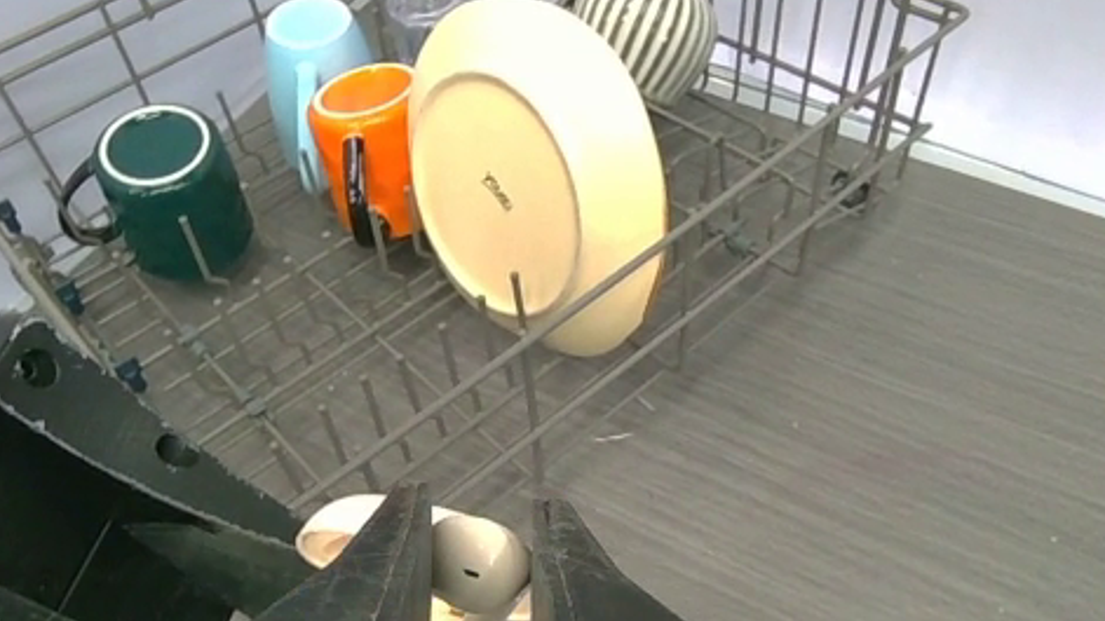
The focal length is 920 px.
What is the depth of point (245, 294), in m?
0.632
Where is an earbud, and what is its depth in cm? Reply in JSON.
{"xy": [479, 561], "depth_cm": 14.7}
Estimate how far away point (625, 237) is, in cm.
44.4
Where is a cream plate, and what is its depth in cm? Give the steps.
Position in the image: (536, 167)
Edges: (455, 9), (593, 284)
Span in the image = √((593 − 455)² + (284 − 9)²) = 308 px
True span ≈ 16.4 cm
Depth = focal length × true span / span in the image = 920 × 16.4 / 308 = 49.0 cm
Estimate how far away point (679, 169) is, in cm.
67.7
